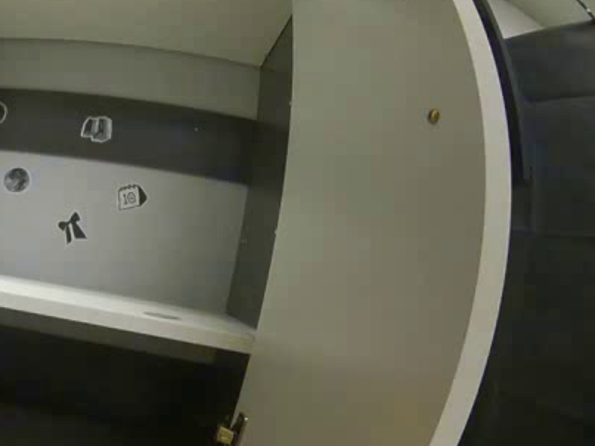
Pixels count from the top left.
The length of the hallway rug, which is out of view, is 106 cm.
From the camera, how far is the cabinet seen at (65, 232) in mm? 581
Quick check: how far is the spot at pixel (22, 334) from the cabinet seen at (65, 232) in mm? 183
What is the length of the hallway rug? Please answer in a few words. 106 cm
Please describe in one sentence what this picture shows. The picture shows the inside of a pale cabinet with an open door, a white-edged shelf, and several stickers on its back panel.
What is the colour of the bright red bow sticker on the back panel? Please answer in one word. Black
